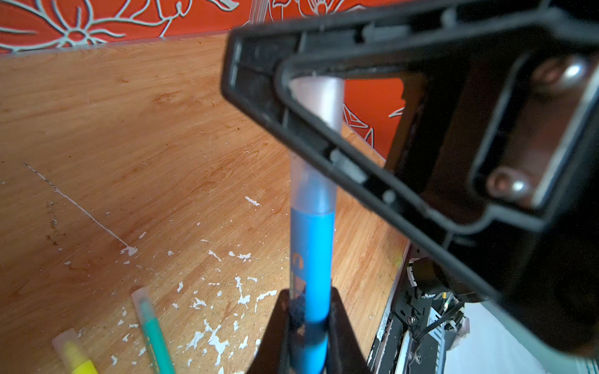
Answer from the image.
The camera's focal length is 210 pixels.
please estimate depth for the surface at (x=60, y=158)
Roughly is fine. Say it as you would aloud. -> Two hundred eighty-eight millimetres
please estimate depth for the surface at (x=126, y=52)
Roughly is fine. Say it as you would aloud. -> Four hundred twenty-eight millimetres
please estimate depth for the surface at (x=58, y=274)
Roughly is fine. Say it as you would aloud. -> Two hundred thirty-three millimetres
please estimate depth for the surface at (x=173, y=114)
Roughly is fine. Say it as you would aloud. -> Three hundred ninety-nine millimetres
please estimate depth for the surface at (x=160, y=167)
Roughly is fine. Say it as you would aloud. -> Three hundred thirty-seven millimetres
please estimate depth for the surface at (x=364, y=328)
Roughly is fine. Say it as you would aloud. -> Three hundred forty-one millimetres
